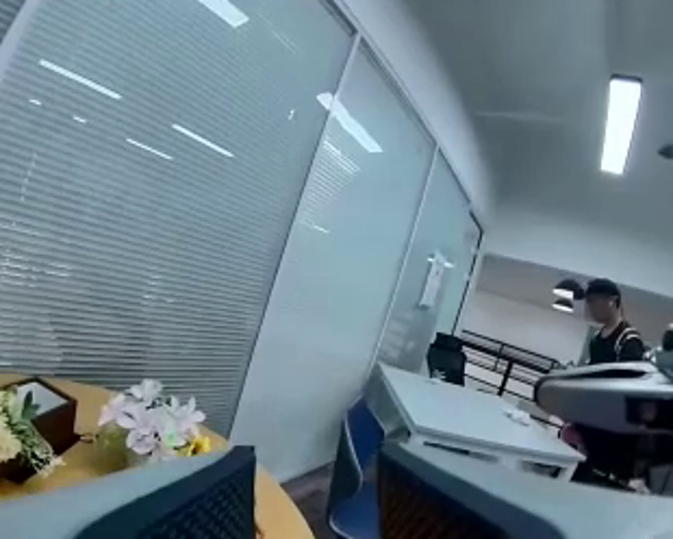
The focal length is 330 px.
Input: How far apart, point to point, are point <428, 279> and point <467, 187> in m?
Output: 1.06m
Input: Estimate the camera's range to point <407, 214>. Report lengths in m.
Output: 2.15m
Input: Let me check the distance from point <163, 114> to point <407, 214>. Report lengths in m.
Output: 1.63m
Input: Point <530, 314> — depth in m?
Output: 4.91m
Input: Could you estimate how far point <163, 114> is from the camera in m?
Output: 0.86m
